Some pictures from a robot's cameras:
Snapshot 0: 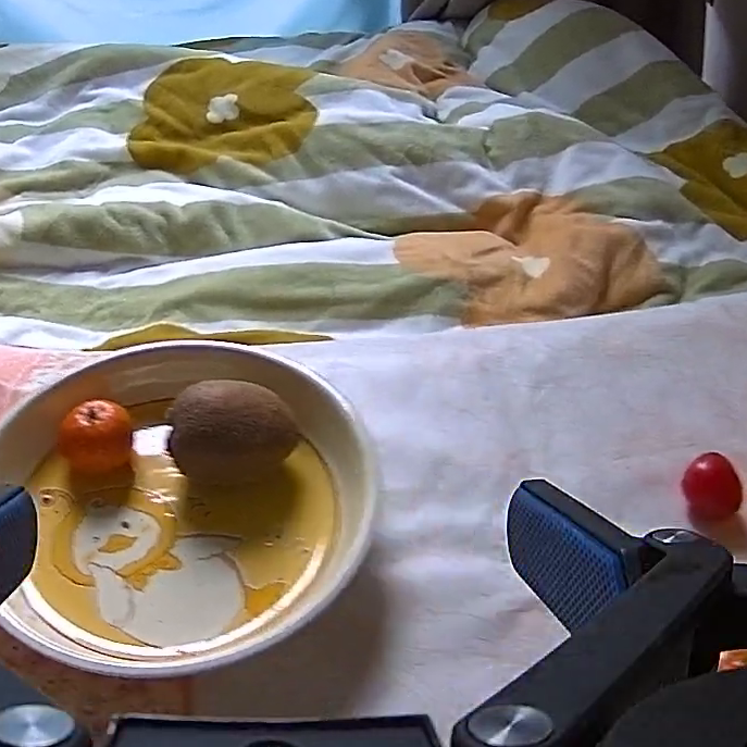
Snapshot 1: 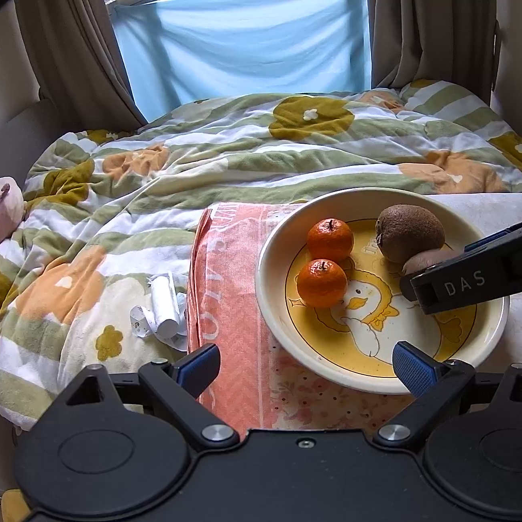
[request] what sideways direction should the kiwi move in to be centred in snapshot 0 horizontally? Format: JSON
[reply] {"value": "right"}
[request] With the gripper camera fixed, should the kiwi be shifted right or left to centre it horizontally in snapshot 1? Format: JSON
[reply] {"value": "left"}
